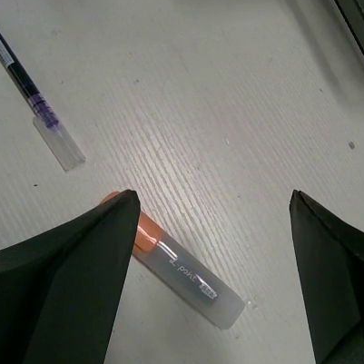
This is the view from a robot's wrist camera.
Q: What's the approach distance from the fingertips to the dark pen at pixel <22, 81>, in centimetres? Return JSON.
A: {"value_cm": 11.4}
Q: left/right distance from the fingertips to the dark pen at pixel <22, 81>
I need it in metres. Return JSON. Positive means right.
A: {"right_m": -0.138}
